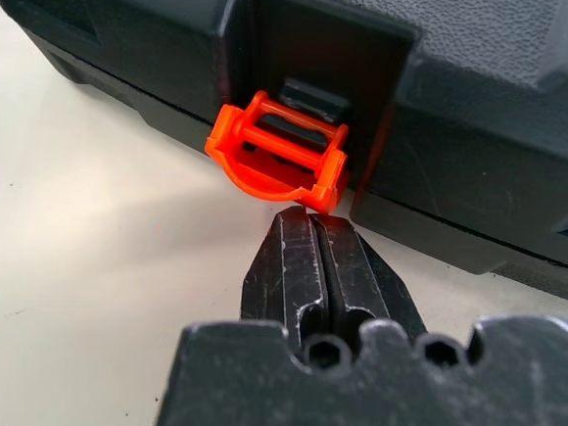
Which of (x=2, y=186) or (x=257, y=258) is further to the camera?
(x=2, y=186)

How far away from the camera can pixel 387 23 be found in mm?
63

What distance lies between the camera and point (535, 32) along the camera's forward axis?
60mm

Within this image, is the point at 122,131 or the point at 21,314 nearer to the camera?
the point at 21,314

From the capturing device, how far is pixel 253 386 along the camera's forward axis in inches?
1.85

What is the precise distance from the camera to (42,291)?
0.112 metres

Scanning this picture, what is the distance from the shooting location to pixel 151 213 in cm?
12.0

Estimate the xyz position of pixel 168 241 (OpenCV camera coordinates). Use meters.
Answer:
(-0.034, 0.009, 0.116)

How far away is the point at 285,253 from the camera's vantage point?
76mm

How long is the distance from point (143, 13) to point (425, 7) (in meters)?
0.052

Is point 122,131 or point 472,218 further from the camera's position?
point 122,131

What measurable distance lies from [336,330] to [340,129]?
1.59 inches

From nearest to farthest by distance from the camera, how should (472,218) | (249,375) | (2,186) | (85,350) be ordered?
(249,375) → (472,218) → (85,350) → (2,186)

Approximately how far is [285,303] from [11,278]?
9.7cm

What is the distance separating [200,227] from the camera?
117mm

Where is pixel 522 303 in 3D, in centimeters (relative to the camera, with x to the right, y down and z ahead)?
(6.5, 2.5, 10.6)

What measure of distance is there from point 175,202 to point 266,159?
0.152ft

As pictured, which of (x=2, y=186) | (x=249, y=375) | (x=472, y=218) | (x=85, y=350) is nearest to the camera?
(x=249, y=375)

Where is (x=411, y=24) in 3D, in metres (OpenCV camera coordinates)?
(0.021, -0.030, 0.062)

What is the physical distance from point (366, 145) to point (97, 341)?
0.088 m

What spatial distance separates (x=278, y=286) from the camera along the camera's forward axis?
0.216 feet

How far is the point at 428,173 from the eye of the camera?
0.074 m

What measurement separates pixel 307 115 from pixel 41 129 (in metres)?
0.108
